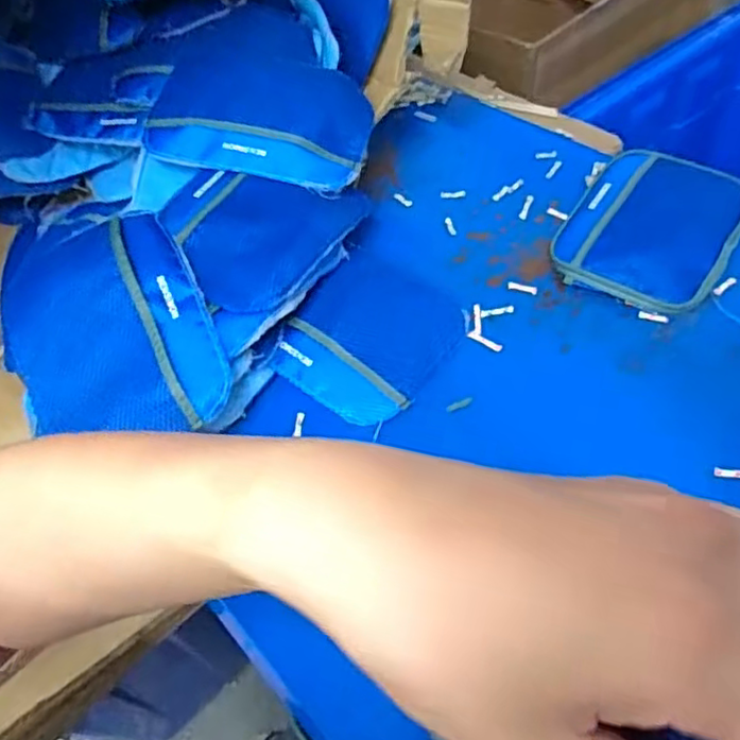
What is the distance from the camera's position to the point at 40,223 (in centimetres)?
59.7

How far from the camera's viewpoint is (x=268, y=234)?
53.9 cm

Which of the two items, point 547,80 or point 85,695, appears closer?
point 85,695

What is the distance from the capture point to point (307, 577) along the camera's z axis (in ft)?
0.55

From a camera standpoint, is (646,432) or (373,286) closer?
(646,432)

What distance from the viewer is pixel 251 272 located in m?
0.52

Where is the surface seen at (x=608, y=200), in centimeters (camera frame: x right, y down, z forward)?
(22.7, -16.2, 62.4)

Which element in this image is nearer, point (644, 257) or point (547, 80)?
point (644, 257)

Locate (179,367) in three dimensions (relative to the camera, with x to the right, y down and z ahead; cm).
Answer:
(-13.6, -0.2, 47.6)

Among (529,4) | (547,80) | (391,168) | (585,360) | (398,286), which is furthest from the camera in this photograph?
(529,4)

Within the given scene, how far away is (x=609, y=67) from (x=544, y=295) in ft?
2.52

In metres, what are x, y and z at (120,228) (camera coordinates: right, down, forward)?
(-0.199, -0.114, 0.526)

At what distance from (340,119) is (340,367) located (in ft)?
0.82

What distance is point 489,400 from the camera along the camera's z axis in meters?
0.51

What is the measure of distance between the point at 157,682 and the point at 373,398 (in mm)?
843

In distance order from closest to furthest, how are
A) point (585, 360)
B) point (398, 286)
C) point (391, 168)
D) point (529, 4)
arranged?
point (585, 360), point (398, 286), point (391, 168), point (529, 4)

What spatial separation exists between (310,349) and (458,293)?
0.463 feet

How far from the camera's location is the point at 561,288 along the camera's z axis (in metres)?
0.57

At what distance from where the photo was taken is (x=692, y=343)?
53.0 centimetres

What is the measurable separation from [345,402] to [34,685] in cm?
28.2

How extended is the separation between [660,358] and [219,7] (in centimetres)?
60.1

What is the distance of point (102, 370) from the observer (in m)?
0.48

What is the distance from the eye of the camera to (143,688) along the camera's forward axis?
1106mm
